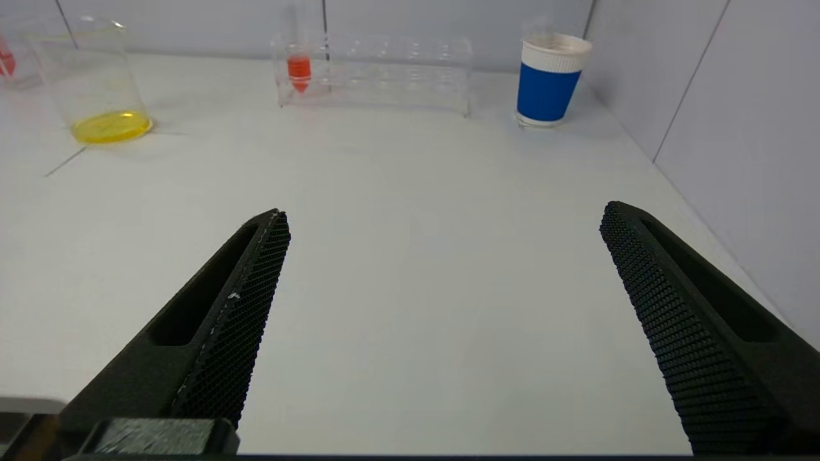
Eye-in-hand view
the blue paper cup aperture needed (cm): 6
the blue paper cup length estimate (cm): 11
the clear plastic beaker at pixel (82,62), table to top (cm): 10
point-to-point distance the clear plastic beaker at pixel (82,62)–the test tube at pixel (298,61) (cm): 21
